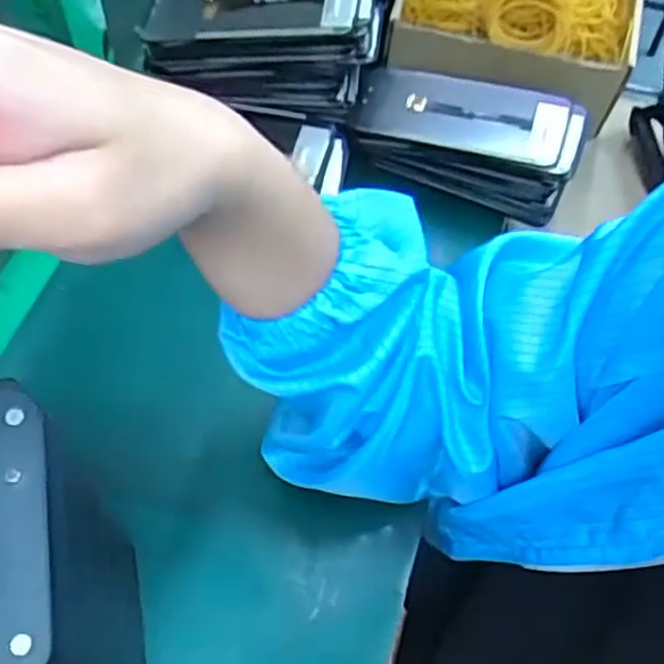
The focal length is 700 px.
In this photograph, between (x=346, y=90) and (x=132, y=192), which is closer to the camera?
(x=132, y=192)

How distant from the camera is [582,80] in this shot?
0.58 m

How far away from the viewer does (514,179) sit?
0.56m

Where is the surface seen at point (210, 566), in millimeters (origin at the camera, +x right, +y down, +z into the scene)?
(-74, 144, 411)

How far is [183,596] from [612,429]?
10.09 inches

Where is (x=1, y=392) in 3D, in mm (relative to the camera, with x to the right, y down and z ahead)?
(-120, 22, 244)

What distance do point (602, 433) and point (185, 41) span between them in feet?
1.31

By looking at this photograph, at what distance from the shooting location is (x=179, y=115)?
230 mm

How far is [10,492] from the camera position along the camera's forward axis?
0.23 m

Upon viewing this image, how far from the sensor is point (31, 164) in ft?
0.61

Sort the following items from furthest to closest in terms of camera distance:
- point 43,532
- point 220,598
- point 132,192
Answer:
point 220,598 → point 43,532 → point 132,192

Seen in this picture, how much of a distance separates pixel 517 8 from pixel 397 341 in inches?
14.83

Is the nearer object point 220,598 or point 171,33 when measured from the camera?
point 220,598

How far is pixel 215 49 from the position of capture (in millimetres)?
525

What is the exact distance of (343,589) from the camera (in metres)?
0.41

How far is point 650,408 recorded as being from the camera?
0.30 m

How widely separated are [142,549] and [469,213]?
36.7 cm

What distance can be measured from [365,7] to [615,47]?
0.23m

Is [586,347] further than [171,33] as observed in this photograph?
No

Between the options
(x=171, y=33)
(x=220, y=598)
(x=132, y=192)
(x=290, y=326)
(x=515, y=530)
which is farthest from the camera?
(x=171, y=33)

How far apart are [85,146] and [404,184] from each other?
428mm

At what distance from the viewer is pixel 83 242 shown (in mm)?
195

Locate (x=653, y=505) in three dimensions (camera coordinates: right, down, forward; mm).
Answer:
(128, 70, 281)
